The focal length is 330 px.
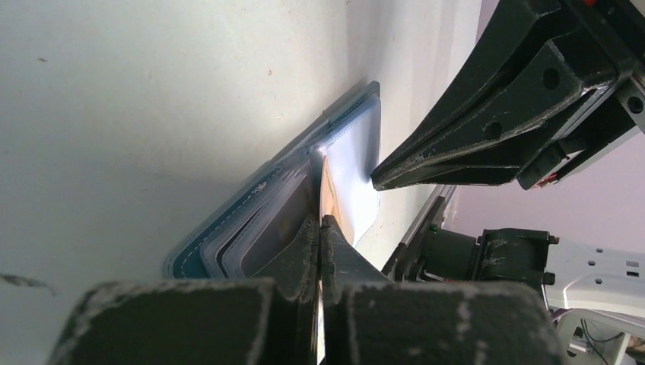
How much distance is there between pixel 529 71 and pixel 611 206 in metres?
0.639

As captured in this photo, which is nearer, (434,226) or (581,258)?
(581,258)

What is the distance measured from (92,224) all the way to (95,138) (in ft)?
0.072

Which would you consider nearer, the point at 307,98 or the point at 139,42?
the point at 139,42

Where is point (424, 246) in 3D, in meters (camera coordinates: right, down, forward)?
(0.129, 0.081, 0.417)

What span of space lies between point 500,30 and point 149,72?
0.434ft

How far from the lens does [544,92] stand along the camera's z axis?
0.393 ft

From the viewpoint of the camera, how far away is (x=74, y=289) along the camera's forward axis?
81 millimetres

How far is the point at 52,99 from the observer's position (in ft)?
0.229

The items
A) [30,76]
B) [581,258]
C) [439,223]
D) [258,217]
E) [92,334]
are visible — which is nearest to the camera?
[92,334]

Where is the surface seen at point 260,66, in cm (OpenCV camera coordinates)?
(-2.4, -4.4, 12.2)

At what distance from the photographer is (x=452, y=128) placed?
0.527ft

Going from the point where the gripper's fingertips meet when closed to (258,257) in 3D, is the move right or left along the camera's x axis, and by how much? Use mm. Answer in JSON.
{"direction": "left", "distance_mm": 23}

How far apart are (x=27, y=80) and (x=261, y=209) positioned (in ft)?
0.248

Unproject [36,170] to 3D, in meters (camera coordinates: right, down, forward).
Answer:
(-0.062, -0.003, 0.070)

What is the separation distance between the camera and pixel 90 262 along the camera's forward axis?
0.084m

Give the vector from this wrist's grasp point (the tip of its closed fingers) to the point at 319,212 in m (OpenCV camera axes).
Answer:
(-0.001, -0.004, 0.005)

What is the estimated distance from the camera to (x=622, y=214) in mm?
578

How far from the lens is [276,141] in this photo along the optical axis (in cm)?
13.9

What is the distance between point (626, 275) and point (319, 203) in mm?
340

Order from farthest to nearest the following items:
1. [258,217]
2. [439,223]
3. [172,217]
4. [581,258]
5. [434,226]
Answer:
[439,223] → [434,226] → [581,258] → [258,217] → [172,217]

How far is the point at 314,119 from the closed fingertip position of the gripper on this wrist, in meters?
0.051

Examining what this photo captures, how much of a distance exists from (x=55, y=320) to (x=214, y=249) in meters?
0.043

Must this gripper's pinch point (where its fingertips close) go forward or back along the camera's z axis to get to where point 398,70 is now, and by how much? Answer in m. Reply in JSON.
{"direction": "forward", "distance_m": 0.098}

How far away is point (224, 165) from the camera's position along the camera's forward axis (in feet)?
0.382

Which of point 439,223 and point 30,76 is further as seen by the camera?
point 439,223

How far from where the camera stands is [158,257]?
101mm
